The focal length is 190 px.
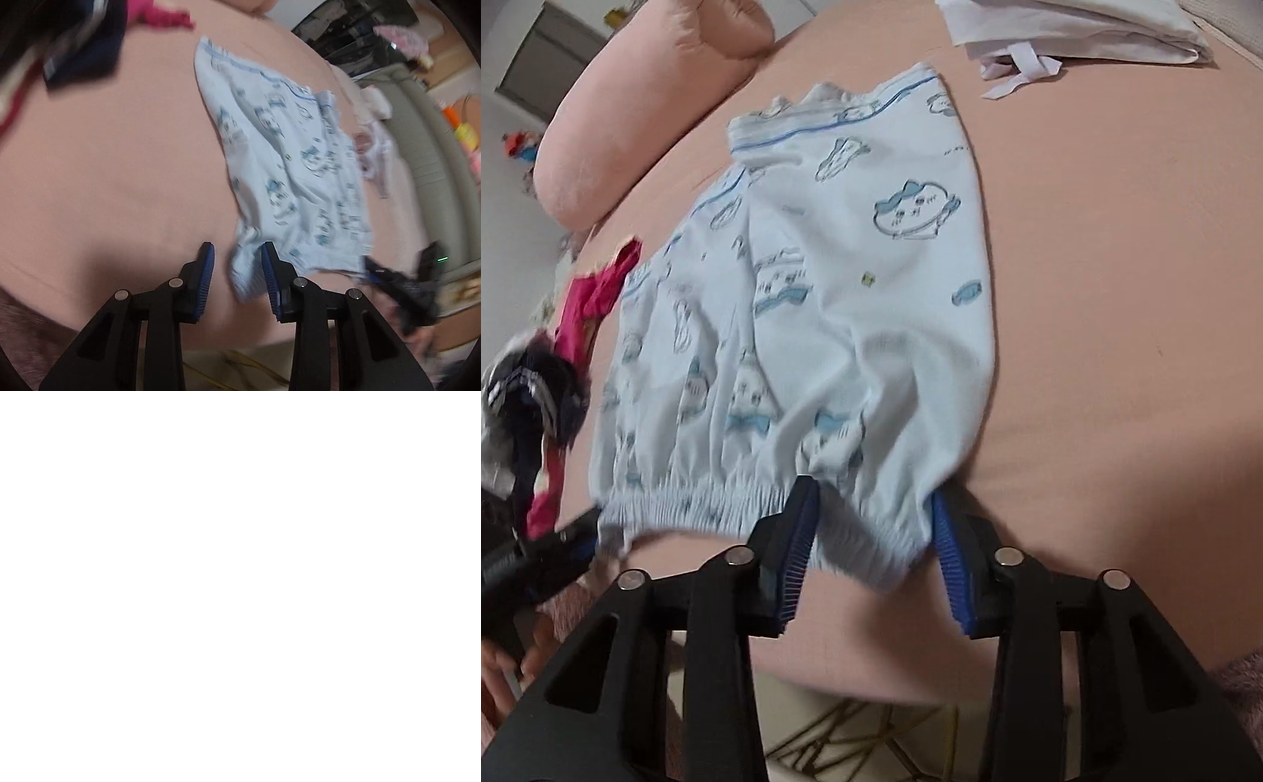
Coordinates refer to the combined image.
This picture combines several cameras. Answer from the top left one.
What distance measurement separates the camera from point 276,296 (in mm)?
69

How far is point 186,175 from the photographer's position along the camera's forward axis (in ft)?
0.384

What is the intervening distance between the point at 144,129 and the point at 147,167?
0.028 metres

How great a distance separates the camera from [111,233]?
0.264 feet

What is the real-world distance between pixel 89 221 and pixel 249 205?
4.02 inches

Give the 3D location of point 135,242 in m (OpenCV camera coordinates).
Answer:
(-0.055, 0.023, 0.087)

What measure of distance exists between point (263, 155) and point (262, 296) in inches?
4.29

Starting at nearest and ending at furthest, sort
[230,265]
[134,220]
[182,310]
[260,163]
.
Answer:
1. [182,310]
2. [134,220]
3. [230,265]
4. [260,163]

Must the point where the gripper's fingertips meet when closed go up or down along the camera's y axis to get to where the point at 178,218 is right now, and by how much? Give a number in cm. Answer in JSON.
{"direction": "up", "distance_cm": 2.4}

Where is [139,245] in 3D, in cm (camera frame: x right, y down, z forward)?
(-5.3, 2.4, 8.9)

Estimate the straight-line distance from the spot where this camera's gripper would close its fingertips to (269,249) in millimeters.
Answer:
35

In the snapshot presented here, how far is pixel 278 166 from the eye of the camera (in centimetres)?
15.0

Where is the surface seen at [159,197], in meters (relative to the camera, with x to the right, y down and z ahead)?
(-0.045, -0.002, 0.103)

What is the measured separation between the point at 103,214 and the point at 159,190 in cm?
3.7

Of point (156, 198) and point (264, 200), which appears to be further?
point (264, 200)

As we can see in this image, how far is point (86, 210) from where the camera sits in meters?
0.074

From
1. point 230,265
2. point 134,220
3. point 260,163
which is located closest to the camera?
point 134,220

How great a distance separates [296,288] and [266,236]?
56mm

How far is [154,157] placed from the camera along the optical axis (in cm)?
10.7

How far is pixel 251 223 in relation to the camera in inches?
5.02

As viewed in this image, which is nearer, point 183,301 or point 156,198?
point 183,301

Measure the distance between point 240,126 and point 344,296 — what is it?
135 millimetres

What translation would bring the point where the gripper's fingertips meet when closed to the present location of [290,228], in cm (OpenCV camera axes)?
(4.3, -1.2, 1.1)

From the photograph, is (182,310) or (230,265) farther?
(230,265)

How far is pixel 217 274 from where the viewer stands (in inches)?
4.35

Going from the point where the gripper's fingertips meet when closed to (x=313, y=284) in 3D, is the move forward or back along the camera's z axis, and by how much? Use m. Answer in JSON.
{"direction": "back", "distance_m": 0.060}

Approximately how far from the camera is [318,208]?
172 mm
